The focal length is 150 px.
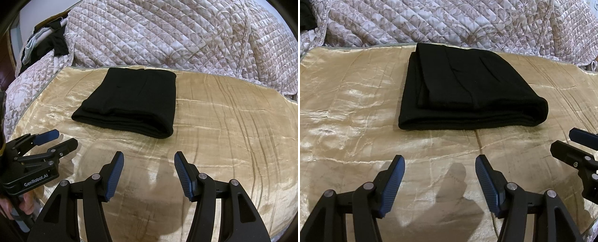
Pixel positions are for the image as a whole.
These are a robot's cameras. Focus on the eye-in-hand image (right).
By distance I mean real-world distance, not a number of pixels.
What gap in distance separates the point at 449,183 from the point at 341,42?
0.471 meters

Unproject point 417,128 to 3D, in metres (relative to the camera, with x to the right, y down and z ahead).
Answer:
(-0.036, 0.009, 0.166)

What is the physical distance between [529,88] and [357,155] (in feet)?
0.876

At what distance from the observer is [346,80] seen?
8.55 inches

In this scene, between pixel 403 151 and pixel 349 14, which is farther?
pixel 349 14

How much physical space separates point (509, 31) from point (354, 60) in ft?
1.569

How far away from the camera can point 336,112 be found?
6.74 inches

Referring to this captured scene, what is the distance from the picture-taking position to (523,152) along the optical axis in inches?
6.19

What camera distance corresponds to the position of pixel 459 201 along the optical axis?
11.7cm

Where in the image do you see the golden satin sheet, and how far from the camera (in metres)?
(335, 103), 0.180 metres

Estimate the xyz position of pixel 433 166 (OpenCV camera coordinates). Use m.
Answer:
(-0.015, 0.046, 0.139)

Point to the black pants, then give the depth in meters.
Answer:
(465, 89), 0.185 meters

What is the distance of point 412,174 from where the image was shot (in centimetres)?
13.3

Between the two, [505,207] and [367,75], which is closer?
[505,207]

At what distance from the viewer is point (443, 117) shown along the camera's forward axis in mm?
165

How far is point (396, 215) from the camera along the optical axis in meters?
0.102

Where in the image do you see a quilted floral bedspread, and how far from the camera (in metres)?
(441,0), 0.312 metres

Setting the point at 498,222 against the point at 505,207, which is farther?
the point at 498,222

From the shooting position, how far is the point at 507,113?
0.177 m

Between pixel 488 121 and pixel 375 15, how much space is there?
0.407m
